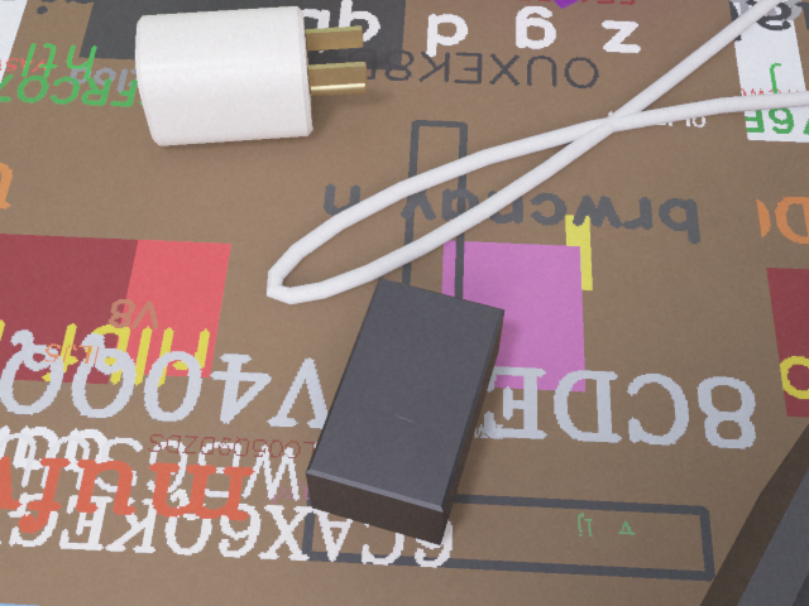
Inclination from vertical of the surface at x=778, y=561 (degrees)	90
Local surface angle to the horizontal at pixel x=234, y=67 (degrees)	44
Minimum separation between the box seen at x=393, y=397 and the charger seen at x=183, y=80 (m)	0.06
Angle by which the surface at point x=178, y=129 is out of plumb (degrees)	0
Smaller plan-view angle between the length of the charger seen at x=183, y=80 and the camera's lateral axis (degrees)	5
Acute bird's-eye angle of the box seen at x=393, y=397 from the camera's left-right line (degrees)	73
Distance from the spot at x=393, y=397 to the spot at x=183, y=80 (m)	0.10
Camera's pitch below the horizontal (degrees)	58
